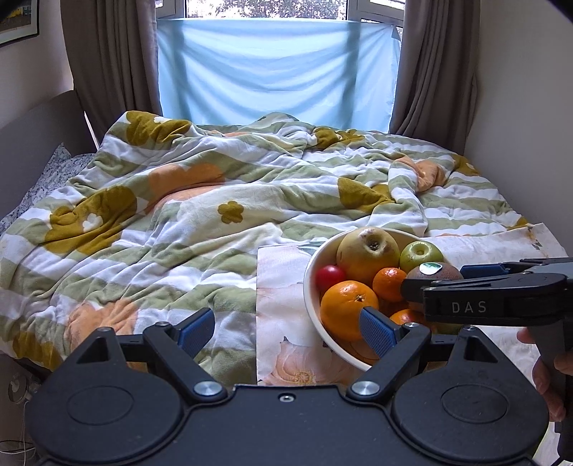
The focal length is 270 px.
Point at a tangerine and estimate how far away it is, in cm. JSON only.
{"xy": [343, 301], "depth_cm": 22.8}
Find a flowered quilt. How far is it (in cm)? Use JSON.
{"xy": [158, 232], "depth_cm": 63.2}
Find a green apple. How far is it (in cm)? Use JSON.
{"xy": [420, 251], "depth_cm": 25.4}
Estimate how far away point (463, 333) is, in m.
0.086
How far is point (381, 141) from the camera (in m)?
1.105
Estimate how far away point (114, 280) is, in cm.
52.9
